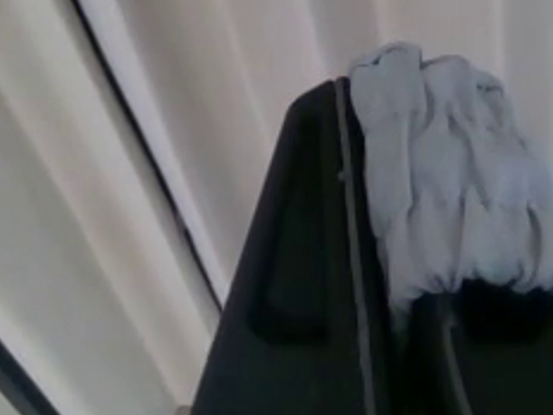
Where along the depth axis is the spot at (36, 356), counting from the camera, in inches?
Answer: Maybe 40.3 in.
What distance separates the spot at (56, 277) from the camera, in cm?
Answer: 97.7 cm.
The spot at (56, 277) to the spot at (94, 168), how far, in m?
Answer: Best guess: 0.197 m.
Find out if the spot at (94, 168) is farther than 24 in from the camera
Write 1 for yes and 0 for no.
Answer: 1
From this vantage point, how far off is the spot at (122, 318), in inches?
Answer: Approximately 43.5 in.
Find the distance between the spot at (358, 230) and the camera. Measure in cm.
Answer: 9.2 cm.
